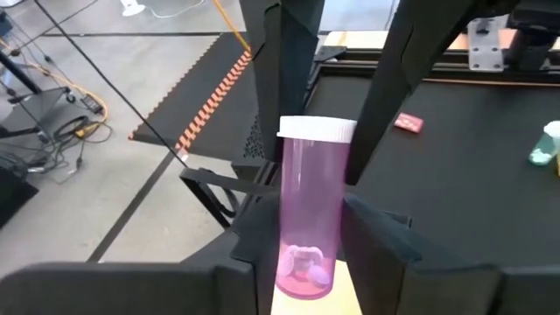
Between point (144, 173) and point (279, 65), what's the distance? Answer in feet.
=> 6.1
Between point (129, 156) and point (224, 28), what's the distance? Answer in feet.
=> 5.3
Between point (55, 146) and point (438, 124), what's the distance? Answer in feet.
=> 8.2
